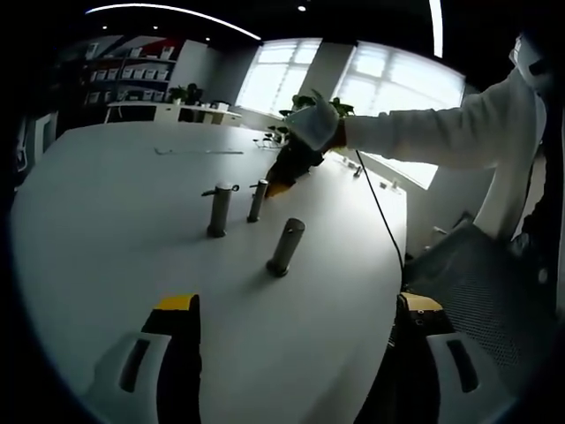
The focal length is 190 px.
Measured from the camera, point (341, 231) is 356 millimeters away.
Measured from the camera, point (376, 79) is 1989 millimeters away.
Measured from the camera, point (173, 280) is 143 millimeters away.
Measured from the camera, point (175, 82) is 3220 millimeters away.
Measured from the camera, point (402, 275) is 298 millimeters away.
